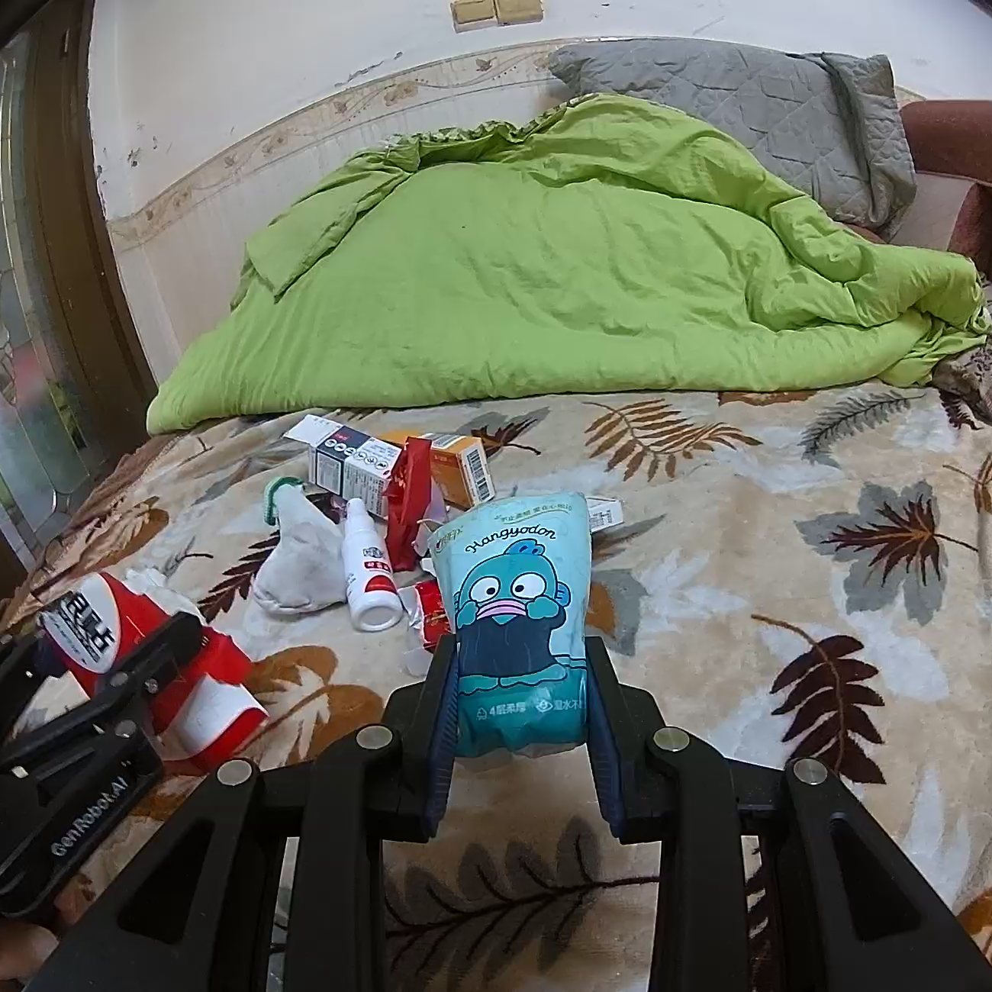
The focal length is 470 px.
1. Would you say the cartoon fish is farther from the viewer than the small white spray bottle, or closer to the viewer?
closer
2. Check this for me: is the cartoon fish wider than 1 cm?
yes
